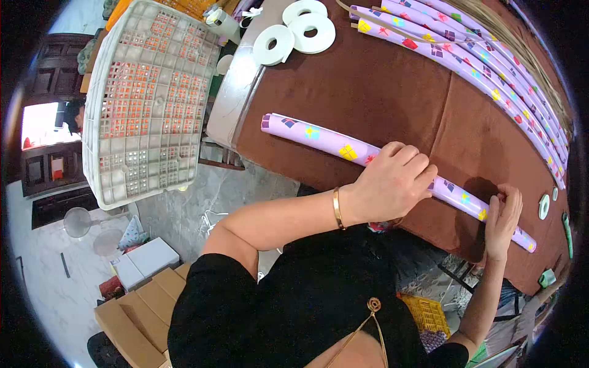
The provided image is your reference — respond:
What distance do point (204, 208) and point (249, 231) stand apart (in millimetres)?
1305

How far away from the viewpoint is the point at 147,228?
73.31 inches

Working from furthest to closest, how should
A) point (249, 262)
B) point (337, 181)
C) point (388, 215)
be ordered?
point (337, 181) → point (249, 262) → point (388, 215)

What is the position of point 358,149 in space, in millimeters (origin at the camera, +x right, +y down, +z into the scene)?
(86, -46, 238)

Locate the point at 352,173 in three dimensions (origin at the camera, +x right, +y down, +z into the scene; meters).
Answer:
(0.087, -0.015, 0.272)

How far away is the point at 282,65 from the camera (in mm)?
274

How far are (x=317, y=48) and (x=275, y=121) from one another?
14.4cm

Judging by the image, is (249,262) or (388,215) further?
(249,262)

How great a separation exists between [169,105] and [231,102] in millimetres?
362

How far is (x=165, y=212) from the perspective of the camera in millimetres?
1675

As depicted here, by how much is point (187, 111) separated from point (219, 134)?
38.4cm

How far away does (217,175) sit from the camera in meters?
1.279

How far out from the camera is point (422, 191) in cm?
19.3

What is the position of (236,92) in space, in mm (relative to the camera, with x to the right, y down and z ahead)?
(-106, -166, 306)

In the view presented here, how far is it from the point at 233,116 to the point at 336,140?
19.2cm

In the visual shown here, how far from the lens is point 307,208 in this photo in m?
0.254

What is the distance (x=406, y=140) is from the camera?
0.236 m

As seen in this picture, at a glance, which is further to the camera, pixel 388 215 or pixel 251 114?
pixel 251 114

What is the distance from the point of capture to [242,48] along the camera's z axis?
0.289m

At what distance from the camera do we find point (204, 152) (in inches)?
50.34

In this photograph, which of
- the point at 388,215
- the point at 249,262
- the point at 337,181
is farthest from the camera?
the point at 337,181

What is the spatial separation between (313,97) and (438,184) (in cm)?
22.9

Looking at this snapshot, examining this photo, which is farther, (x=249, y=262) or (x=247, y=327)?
(x=247, y=327)
